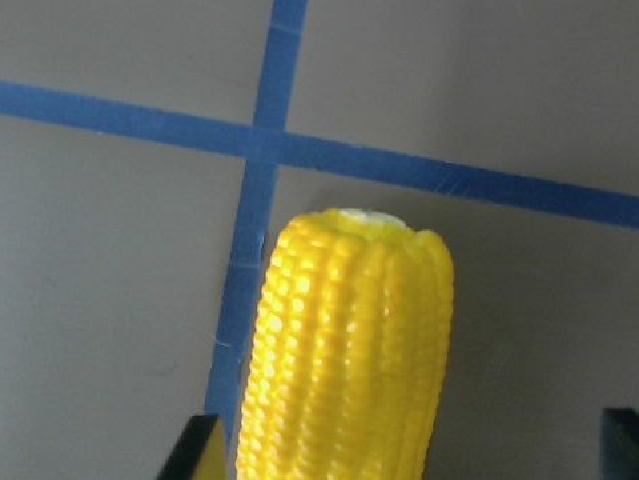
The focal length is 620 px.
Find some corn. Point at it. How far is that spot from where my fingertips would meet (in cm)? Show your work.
Where the fingertips would meet: at (406, 426), depth ≈ 16.0 cm
Corn: at (350, 339), depth ≈ 14.6 cm
Ahead = object depth - fingertip depth = 14.6 - 16.0 = -1.4 cm
Right of the fingertips ≈ -1.4 cm
Down from the fingertips ≈ -2.6 cm
Straight-line distance = √(ahead² + right² + down²) = √((-1.4)² + (-1.4)² + (-2.6)²) = 3.3 cm
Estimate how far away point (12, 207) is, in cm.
18.5
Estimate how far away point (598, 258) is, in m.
0.19
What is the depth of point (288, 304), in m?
0.15
